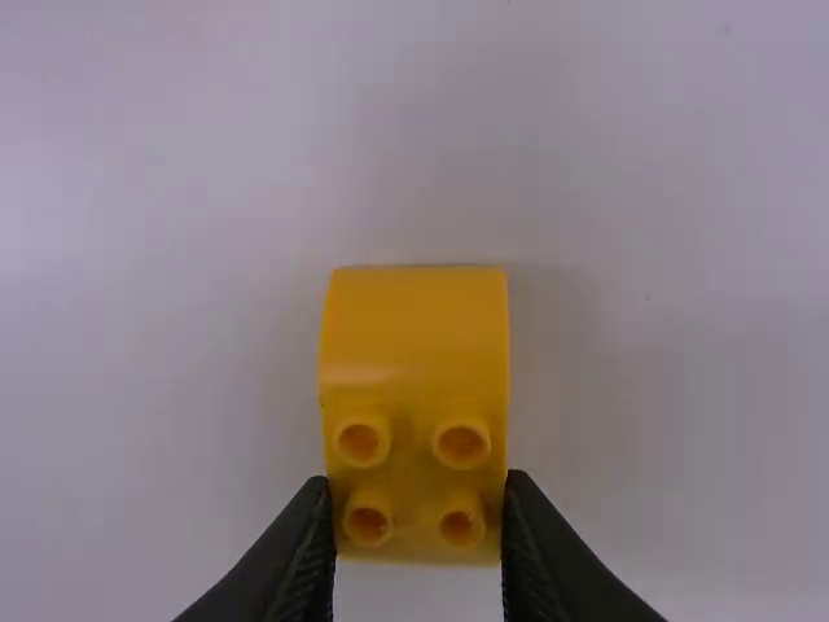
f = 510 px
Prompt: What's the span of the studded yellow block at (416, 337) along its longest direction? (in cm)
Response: Around 5.2 cm.

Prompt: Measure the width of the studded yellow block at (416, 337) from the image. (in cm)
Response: Around 3.0 cm.

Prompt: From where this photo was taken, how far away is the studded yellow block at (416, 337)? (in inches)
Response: Around 3.2 in.

